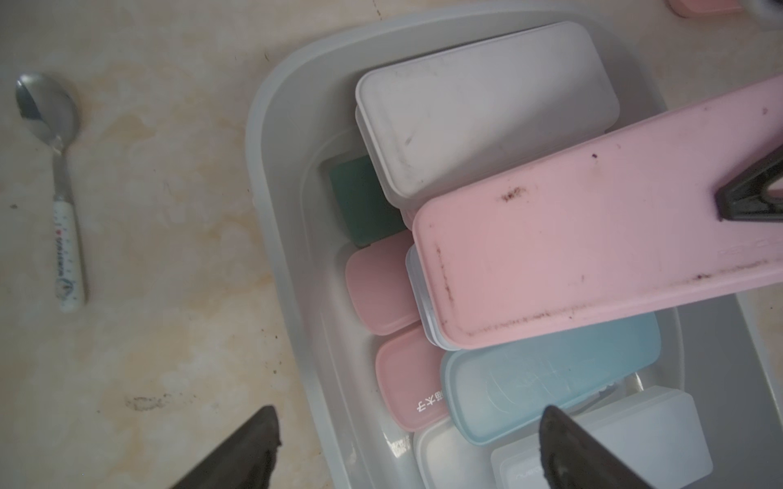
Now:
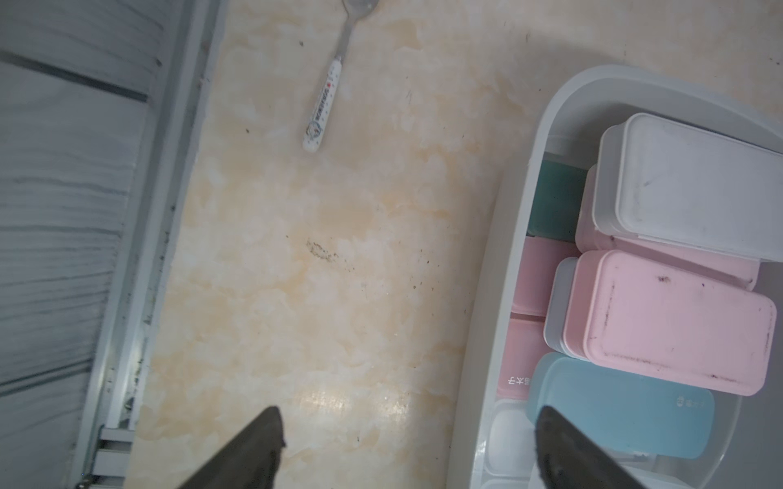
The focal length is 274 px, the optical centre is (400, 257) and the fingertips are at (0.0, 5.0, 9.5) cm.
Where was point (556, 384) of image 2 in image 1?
[466, 383]
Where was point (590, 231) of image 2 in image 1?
[404, 211]
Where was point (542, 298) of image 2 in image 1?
[408, 301]
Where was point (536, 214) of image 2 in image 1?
[357, 222]
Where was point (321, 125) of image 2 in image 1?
[71, 277]
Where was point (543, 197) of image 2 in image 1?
[361, 200]
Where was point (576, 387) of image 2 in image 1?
[499, 370]
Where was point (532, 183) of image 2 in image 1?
[275, 219]
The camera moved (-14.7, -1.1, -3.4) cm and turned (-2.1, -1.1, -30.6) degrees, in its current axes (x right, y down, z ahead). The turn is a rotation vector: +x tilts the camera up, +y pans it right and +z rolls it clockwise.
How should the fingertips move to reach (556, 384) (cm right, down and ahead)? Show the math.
In image 1: (466, 383)
Lens distortion: small
Corrected for the turn = (466, 383) rotated by (2.1, 1.1, 30.6) degrees = (400, 389)
Disparity in x = 400 - 556 = -156 px
Pixels from centre = 400 - 400 = 0 px
Depth = (focal length × move right - pixels from centre × move ahead) / disparity = (274 × (-14.7) - 0 × (-3.4)) / (-156) = (-4027.8 - 0) / (-156) = -4027.8 / (-156) = 25.8 cm
Right of the camera ≈ 14.7 cm
Down from the camera ≈ 11.1 cm
Offset = (right, down, depth) - fingertips = (14.7, 11.1, 25.8) - (0.0, 5.0, 9.5) = (14.7, 6.1, 16.3) cm
Between the fingers? no
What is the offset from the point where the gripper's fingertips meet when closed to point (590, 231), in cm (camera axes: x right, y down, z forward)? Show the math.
In image 1: (404, 211)
Lens distortion: small
Corrected for the turn = (404, 211) rotated by (2.1, 1.1, 30.6) degrees = (435, 211)
Disparity in x = 435 - 590 = -155 px
Pixels from centre = 435 - 400 = 35 px
Depth = (focal length × move right - pixels from centre × move ahead) / disparity = (274 × (-14.7) - 35 × (-3.4)) / (-155) = (-4027.8 - (-119)) / (-155) = -3908.8 / (-155) = 25.2 cm
Right of the camera = (x - centre x) × depth / focal length = (590 - 400) × 25.2 / 274 = 17.5 cm
Down from the camera = (y - centre y) × depth / focal length = (231 - 257) × 25.2 / 274 = -2.4 cm
Offset = (right, down, depth) - fingertips = (17.5, -2.4, 25.2) - (0.0, 5.0, 9.5) = (17.5, -7.4, 15.7) cm
Between the fingers? no
